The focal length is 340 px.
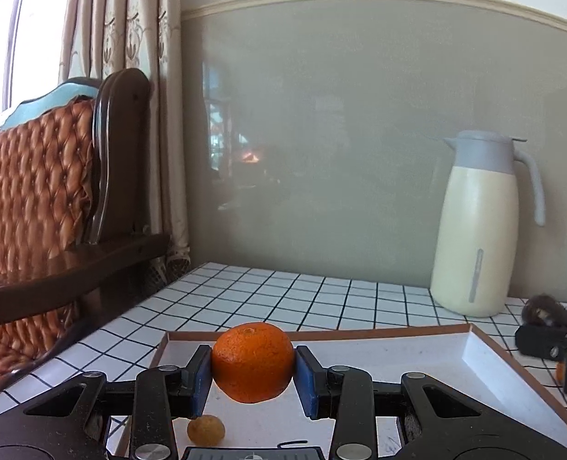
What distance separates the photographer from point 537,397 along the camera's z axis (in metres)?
0.211

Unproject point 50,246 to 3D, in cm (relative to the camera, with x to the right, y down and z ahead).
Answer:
(-42.9, 1.8, 53.1)

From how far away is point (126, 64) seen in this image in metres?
0.628

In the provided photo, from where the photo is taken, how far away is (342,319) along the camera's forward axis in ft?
1.487

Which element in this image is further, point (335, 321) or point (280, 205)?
point (280, 205)

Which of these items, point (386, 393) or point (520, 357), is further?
point (520, 357)

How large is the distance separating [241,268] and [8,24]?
1.500 m

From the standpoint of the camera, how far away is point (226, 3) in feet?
2.009

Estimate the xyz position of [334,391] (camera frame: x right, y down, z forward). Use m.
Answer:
(0.017, 0.049, 0.096)

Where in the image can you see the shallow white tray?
(479, 353)

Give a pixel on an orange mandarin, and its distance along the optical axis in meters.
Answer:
(253, 361), 0.124 meters

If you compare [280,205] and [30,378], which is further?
[280,205]

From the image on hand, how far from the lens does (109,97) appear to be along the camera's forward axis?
531 millimetres

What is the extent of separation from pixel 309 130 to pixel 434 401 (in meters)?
0.589

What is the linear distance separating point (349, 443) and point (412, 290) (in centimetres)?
54.6

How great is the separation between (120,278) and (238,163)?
1.031 ft

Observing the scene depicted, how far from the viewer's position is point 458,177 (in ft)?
1.506

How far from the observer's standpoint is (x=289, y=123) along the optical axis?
2.070 ft

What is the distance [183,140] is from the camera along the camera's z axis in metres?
0.694
